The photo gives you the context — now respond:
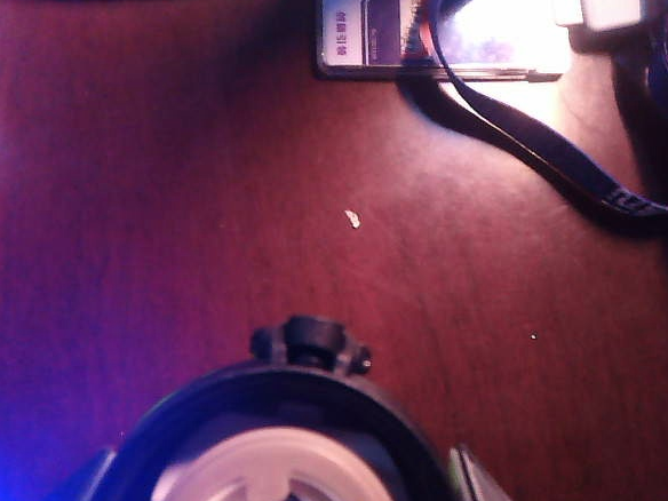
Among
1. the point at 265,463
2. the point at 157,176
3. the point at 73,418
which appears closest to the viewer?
the point at 265,463

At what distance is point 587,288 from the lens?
0.204 metres

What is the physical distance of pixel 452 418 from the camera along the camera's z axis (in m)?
0.192

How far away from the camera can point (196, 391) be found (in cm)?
8.8

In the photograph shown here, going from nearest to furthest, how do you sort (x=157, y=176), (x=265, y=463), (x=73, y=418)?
(x=265, y=463) < (x=73, y=418) < (x=157, y=176)

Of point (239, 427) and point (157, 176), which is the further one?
point (157, 176)

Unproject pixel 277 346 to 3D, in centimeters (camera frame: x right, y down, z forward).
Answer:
(-1.0, 1.7, 9.2)

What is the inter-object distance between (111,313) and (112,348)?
13 mm

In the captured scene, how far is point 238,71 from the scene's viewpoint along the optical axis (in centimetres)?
21.7

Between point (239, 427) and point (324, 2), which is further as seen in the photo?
point (324, 2)

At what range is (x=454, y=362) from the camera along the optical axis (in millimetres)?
196

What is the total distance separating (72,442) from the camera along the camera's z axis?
0.185 m

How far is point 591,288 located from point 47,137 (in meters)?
0.223

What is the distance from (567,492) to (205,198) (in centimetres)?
17.4

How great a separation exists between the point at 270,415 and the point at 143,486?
0.024 m

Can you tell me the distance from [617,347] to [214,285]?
156 mm

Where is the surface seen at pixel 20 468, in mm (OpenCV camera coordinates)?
(-110, 76, 182)

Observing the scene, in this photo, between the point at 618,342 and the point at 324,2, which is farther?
the point at 324,2

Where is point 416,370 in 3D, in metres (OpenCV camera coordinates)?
(0.031, 0.045, 0.195)

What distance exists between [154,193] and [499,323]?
0.469 feet

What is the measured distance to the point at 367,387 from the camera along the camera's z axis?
0.088 meters

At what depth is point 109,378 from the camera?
0.622 ft

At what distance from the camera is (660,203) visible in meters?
0.211
